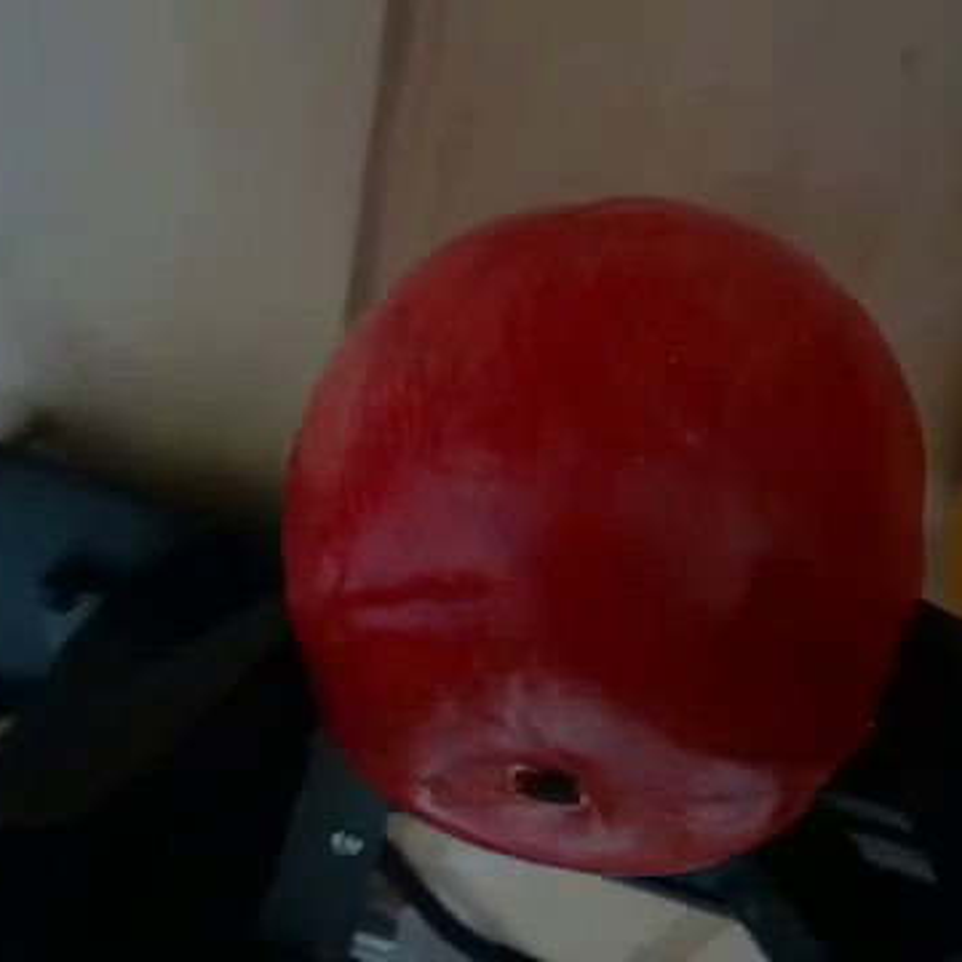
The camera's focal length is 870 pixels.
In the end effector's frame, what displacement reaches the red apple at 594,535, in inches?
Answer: left: 0.1, up: 1.0 and back: 1.0
